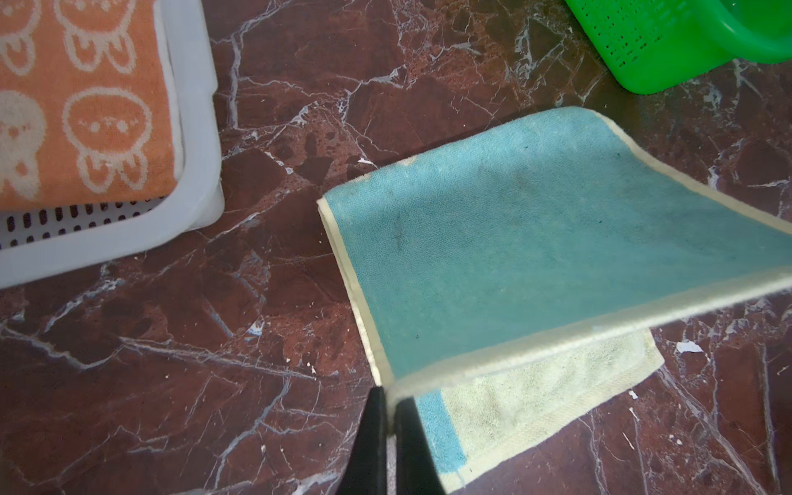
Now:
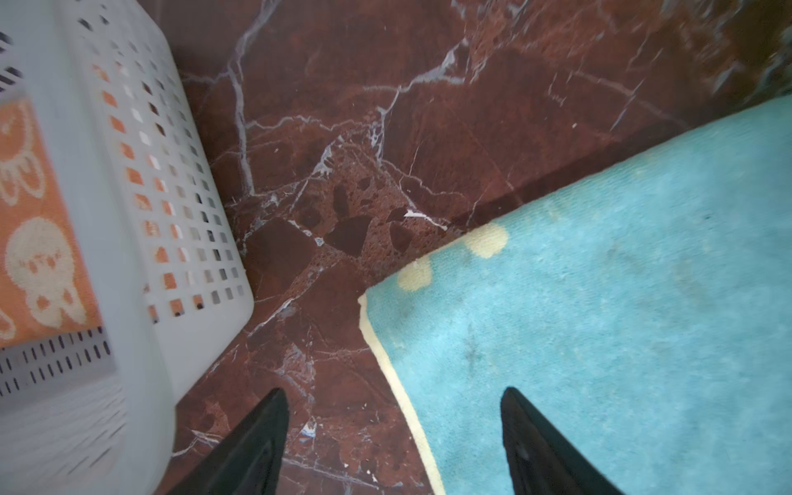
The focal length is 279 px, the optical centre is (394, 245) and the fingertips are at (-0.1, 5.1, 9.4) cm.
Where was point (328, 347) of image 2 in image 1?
[285, 254]
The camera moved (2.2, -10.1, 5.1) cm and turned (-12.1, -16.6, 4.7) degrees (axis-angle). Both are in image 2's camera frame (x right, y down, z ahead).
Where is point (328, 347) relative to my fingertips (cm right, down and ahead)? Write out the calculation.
In image 1: (285, 254)
Lens distortion: small
With the camera's turn undone = (285, 254) rotated by (12.1, 16.6, -4.7) degrees = (369, 201)
Parallax in y = 201 - 347 = -146 px
Pixels from centre = 201 - 245 = -44 px
Depth = (focal length * move down - pixels from centre * move ahead) / parallax = (279 * (-10.1) - (-44) * 5.1) / (-146) = (-2817.9 - (-224.4)) / (-146) = -2593.5 / (-146) = 17.8 cm
Right of the camera: about -4.2 cm
Down from the camera: about 6.0 cm
Offset = (right, down, depth) - fingertips = (-4.2, 6.0, 17.8) - (-0.1, 5.1, 9.4) = (-4.1, 0.9, 8.4) cm
Between the fingers? no
